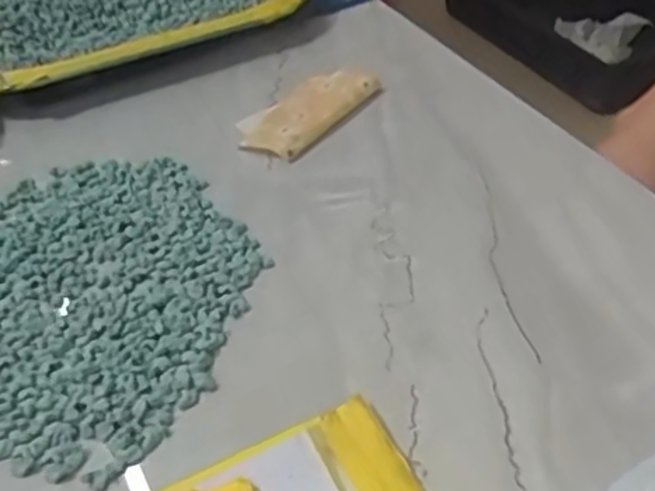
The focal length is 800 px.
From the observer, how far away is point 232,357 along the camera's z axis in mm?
281

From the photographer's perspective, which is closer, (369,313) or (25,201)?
(369,313)

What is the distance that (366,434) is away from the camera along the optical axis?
0.818 feet

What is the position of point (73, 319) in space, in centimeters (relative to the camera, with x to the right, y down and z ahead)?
(-9.2, 2.7, 29.8)

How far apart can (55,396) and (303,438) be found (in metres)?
0.087

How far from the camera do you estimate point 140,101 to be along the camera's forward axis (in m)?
0.415

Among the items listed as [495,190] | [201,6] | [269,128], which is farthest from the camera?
[201,6]

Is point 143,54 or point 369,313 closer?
point 369,313

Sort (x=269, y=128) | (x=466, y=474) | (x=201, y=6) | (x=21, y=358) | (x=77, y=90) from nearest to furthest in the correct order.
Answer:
(x=466, y=474) → (x=21, y=358) → (x=269, y=128) → (x=77, y=90) → (x=201, y=6)

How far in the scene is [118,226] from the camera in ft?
1.092

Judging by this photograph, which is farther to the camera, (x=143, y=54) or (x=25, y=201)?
(x=143, y=54)

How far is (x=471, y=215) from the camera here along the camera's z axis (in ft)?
1.065

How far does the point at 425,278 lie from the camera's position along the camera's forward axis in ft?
0.990

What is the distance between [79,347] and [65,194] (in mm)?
92

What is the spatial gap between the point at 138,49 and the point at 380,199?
0.534ft

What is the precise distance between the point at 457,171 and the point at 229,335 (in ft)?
0.402

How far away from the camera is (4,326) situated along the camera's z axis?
0.301m

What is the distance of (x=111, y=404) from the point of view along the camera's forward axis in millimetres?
267

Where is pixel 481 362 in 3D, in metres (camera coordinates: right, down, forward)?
(0.052, 0.039, 0.269)

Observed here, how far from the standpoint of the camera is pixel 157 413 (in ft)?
0.866

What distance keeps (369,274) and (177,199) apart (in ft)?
0.305

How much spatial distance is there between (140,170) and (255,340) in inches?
4.55

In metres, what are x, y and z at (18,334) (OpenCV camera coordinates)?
(-0.111, 0.032, 0.296)
